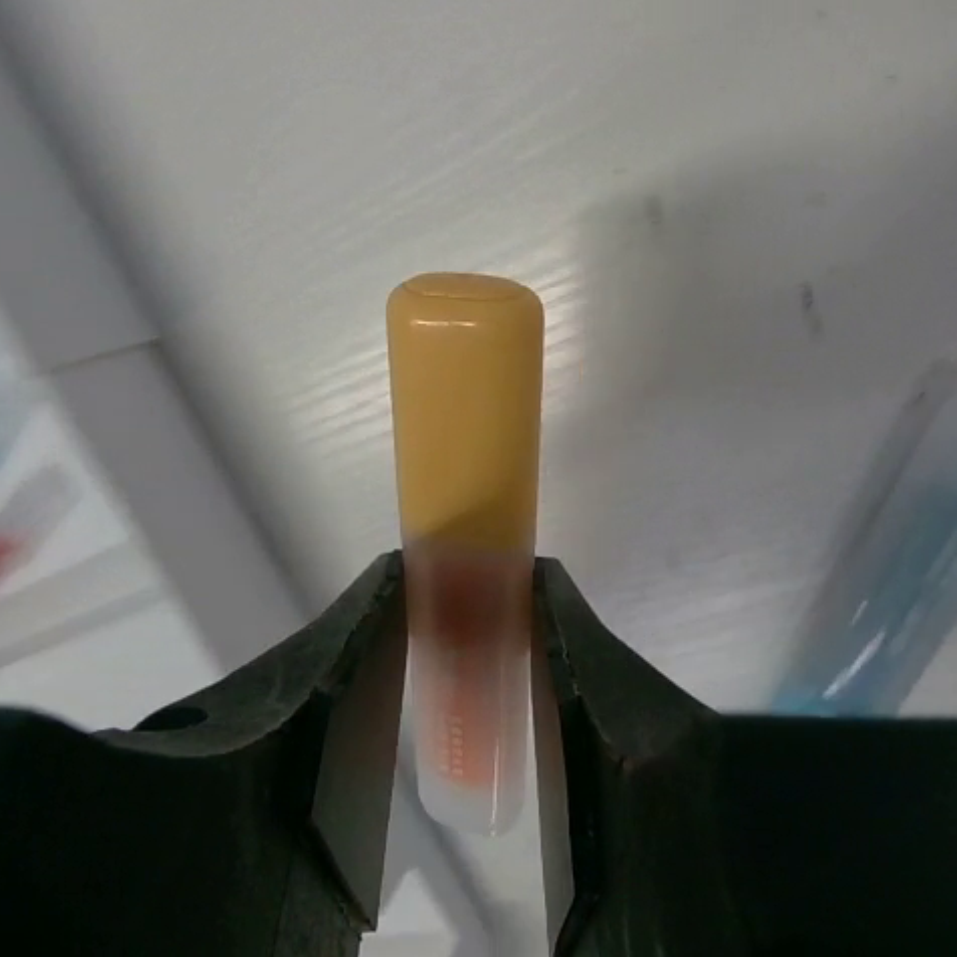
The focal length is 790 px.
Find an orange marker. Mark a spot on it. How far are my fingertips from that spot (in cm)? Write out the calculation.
Where the fingertips would meet: at (469, 576), depth ≈ 14.9 cm
Orange marker: at (467, 334), depth ≈ 10.9 cm
Forward = object depth - fingertip depth = 10.9 - 14.9 = -4.0 cm
Right of the fingertips ≈ 0.1 cm
Down from the fingertips ≈ -3.8 cm
Distance = √(forward² + right² + down²) = √((-4.0)² + 0.1² + (-3.8)²) = 5.5 cm
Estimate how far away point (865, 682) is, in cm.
18.1
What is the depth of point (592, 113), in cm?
16.8
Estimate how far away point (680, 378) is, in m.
0.180
